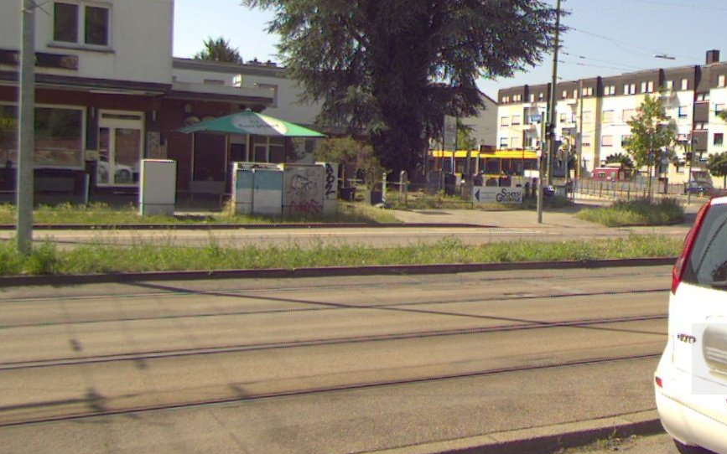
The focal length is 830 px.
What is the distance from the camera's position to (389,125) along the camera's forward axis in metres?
37.7

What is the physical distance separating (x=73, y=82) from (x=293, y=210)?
9.24m

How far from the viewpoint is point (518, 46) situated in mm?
38305

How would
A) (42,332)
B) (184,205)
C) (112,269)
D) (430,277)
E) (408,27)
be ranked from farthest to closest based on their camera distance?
1. (408,27)
2. (184,205)
3. (430,277)
4. (112,269)
5. (42,332)

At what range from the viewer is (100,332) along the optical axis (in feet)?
23.9

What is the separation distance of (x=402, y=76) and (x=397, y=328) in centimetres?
3138

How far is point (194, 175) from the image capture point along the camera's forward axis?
3130 cm

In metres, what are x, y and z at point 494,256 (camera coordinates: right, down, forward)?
(2.02, 0.44, 12.56)

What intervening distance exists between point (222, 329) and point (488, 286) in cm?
397

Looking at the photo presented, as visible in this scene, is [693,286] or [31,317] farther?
[31,317]

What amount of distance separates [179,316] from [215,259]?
304 centimetres

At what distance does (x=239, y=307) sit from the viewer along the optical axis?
8.64 meters

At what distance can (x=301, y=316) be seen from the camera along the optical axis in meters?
8.03

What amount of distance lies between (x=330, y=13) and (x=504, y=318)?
3002cm

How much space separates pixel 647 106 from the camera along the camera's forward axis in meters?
73.5

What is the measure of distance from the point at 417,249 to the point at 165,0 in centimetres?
1772

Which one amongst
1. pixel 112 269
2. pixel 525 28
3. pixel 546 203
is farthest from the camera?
pixel 525 28

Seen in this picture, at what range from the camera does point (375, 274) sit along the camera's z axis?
11235 millimetres

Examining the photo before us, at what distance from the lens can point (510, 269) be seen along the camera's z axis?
12.0 m

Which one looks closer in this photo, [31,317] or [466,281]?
[31,317]

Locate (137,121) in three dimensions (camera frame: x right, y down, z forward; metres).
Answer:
(-7.68, -3.52, 29.54)

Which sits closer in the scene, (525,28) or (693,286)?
(693,286)

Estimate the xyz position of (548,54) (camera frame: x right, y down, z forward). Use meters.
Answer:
(10.18, -9.12, 44.06)
